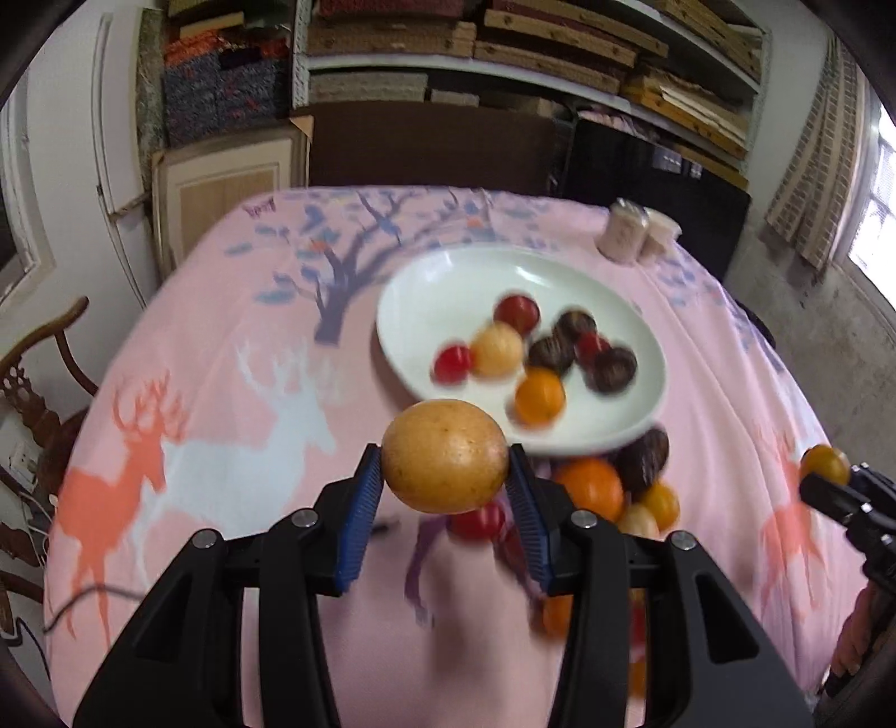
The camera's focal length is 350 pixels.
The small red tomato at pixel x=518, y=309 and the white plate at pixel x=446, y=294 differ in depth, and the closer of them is the small red tomato.
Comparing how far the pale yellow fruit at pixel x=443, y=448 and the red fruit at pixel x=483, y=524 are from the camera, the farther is the red fruit.
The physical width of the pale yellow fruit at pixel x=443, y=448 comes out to 4.2 cm.
